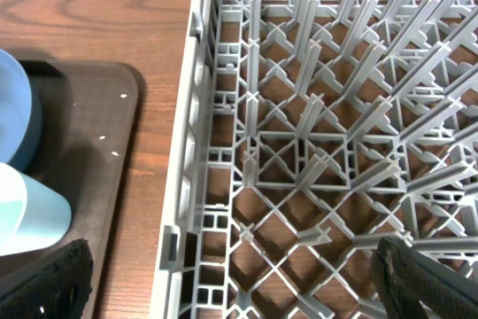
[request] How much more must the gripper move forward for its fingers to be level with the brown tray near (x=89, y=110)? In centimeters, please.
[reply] 25.9cm
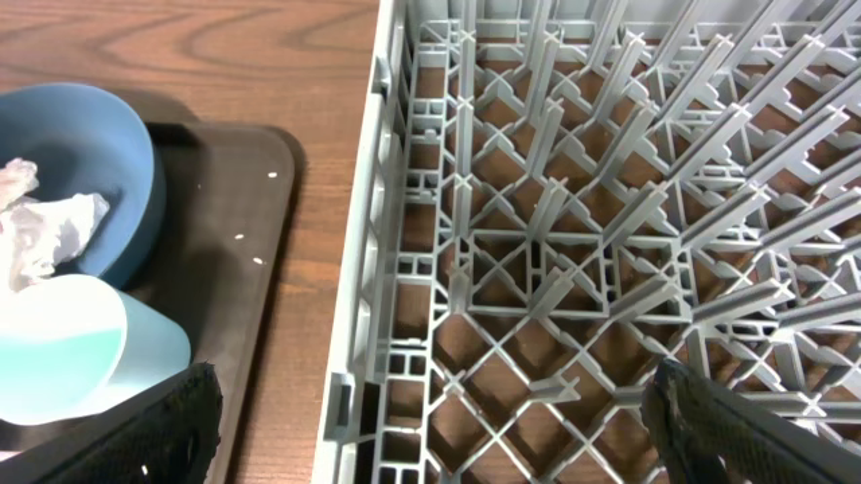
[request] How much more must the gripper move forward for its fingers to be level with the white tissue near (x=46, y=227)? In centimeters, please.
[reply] 19.9cm
